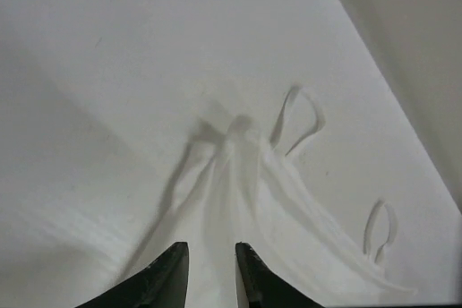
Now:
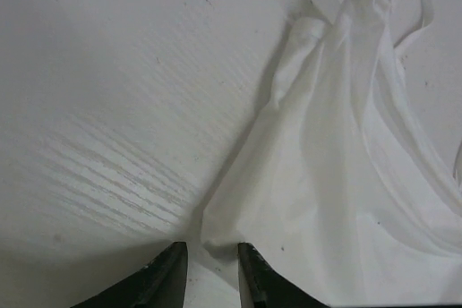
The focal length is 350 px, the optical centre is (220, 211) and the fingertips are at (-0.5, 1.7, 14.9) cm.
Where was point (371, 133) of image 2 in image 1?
[269, 221]
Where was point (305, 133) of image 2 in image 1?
[204, 230]
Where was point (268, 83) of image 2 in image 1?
[170, 193]
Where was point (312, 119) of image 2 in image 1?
[209, 218]
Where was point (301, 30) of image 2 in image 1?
[196, 151]
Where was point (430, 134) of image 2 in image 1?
[334, 214]
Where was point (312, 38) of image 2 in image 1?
[205, 158]
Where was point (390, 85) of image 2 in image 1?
[281, 184]
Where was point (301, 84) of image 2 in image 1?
[196, 193]
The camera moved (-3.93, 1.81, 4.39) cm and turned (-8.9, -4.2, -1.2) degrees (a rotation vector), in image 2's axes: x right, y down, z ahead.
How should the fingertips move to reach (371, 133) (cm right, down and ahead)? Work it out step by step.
In image 1: (269, 221)
Lens distortion: small
Corrected for the turn = (269, 221) rotated by (8.9, 4.2, 1.2) degrees = (296, 167)
Disparity in x = 296 − 371 = -75 px
Pixels from centre = 296 − 220 = 76 px
Depth = (focal length × move right − pixels from centre × move ahead) / disparity = (350 × (-3.93) − 76 × 4.39) / (-75) = (-1375.5 − 333.64) / (-75) = -1709.14 / (-75) = 22.8 cm
Right of the camera = (x − centre x) × depth / focal length = (371 − 220) × 22.8 / 350 = 9.8 cm
Down from the camera = (y − centre y) × depth / focal length = (133 − 211) × 22.8 / 350 = -5.1 cm
From the fingertips = (right, down, depth) − fingertips = (9.8, -5.1, 22.8) − (-0.5, 1.7, 14.9) = (10.3, -6.8, 7.9) cm
If I closed now, would that point be between the fingertips? no
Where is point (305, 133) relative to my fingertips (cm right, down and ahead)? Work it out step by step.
In image 1: (204, 230)
Lens distortion: small
Corrected for the turn = (204, 230) rotated by (8.9, 4.2, 1.2) degrees = (230, 175)
Disparity in x = 230 − 305 = -75 px
Pixels from centre = 230 − 220 = 10 px
Depth = (focal length × move right − pixels from centre × move ahead) / disparity = (350 × (-3.93) − 10 × 4.39) / (-75) = (-1375.5 − 43.9) / (-75) = -1419.4 / (-75) = 18.9 cm
Right of the camera = (x − centre x) × depth / focal length = (305 − 220) × 18.9 / 350 = 4.6 cm
Down from the camera = (y − centre y) × depth / focal length = (133 − 211) × 18.9 / 350 = -4.2 cm
From the fingertips = (right, down, depth) − fingertips = (4.6, -4.2, 18.9) − (-0.5, 1.7, 14.9) = (5.1, -5.9, 4.0) cm
If I closed now, would that point be between the fingertips? no
